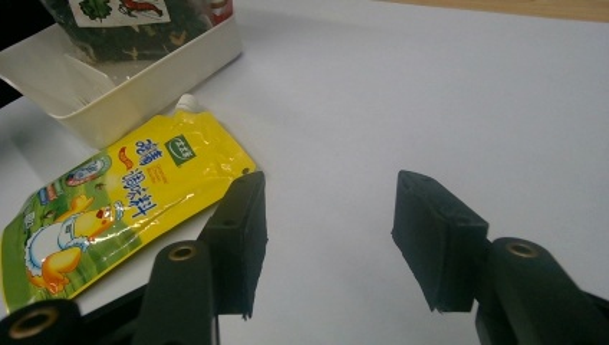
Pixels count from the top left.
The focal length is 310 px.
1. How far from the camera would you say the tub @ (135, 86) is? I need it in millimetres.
304 mm
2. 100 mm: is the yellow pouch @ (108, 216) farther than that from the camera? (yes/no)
yes
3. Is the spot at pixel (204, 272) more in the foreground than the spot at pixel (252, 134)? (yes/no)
yes
